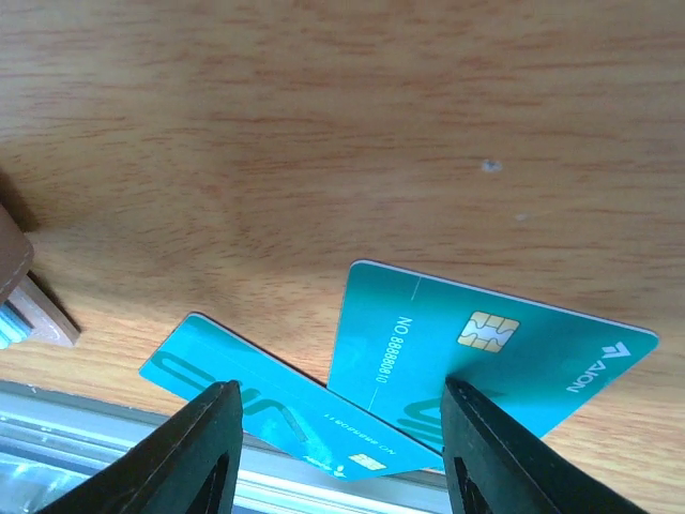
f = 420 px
(1) What depth does the camera see the spot at pixel [400, 413] at?
Solution: 11.2 cm
(2) Determine whether the spot at pixel [609, 88] or the spot at pixel [23, 354] is closer to the camera.
Solution: the spot at pixel [609, 88]
(3) What's the distance to the spot at pixel [119, 190] from the camera position?
Solution: 7.6 cm
(4) Along the viewing direction, how far away is the spot at pixel [121, 390]?
Solution: 15.0 cm
(5) Camera-to-spot at pixel [289, 288] range?
Solution: 8.4 cm
(6) What's the depth to the spot at pixel [322, 286]?
Solution: 8.1 cm
